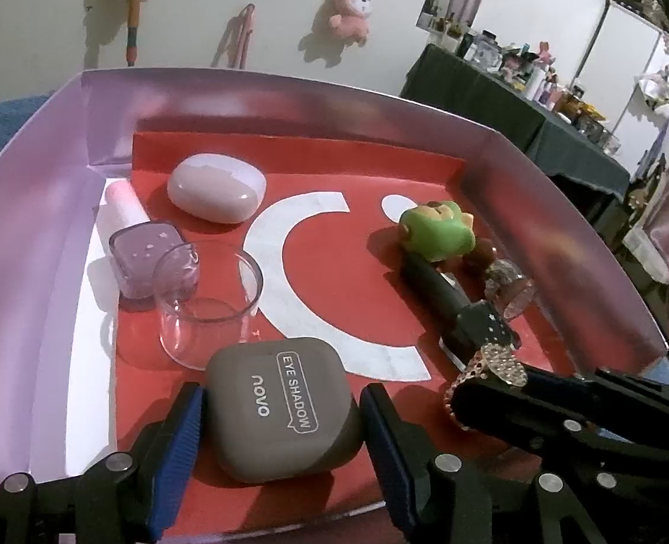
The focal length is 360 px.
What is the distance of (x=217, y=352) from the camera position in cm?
11.6

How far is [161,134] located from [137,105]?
25 mm

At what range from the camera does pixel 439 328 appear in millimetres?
189

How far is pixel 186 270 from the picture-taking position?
0.140m

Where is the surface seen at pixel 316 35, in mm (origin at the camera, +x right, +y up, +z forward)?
(-34, 892, 1167)

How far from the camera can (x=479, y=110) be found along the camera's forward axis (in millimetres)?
1196

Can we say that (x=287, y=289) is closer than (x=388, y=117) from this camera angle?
Yes

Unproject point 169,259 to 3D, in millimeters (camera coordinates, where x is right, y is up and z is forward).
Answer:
(-68, 6, 140)

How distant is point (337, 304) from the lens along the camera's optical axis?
7.01 inches

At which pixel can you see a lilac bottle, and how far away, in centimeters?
[143,258], 13.8 centimeters

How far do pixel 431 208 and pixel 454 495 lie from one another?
0.170 meters

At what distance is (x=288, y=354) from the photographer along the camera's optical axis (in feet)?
0.395

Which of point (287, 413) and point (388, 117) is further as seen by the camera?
point (388, 117)

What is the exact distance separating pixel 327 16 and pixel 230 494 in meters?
1.449

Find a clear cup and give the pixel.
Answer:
[210,306]

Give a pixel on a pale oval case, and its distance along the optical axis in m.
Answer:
(216, 187), 0.175 m

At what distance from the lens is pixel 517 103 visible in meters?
1.048

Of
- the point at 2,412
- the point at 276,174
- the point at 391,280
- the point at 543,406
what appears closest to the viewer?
the point at 2,412

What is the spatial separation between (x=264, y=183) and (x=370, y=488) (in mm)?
159

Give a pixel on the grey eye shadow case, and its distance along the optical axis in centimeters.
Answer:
(282, 411), 10.5 centimeters

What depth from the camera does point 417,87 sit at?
143.6 cm
